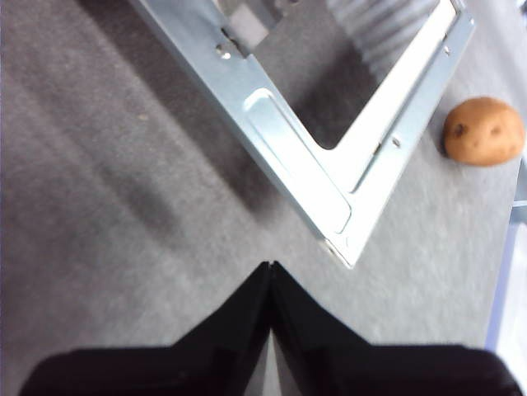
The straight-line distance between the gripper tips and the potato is 28.4 cm.
